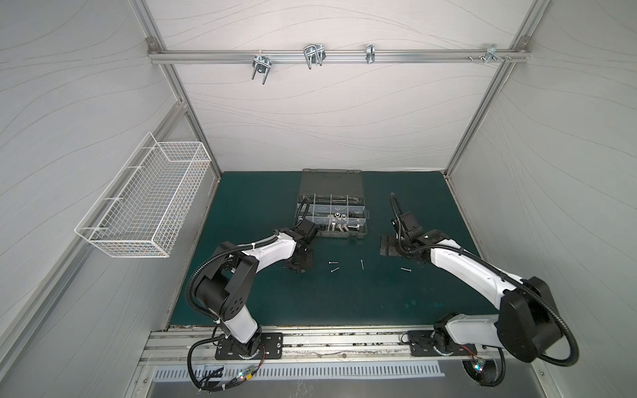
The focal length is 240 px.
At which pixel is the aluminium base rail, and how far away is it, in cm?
(385, 347), 75.8 cm
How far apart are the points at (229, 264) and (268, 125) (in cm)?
71.9
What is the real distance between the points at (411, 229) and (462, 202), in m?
0.665
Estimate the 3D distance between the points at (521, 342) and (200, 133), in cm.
121.9
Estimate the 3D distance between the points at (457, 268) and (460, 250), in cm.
4.2
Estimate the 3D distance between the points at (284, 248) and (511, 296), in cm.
47.3
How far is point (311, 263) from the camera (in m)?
0.828
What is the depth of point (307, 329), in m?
0.798
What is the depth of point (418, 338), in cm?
75.9
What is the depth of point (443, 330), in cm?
66.2
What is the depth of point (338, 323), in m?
0.796
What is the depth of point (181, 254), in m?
0.955
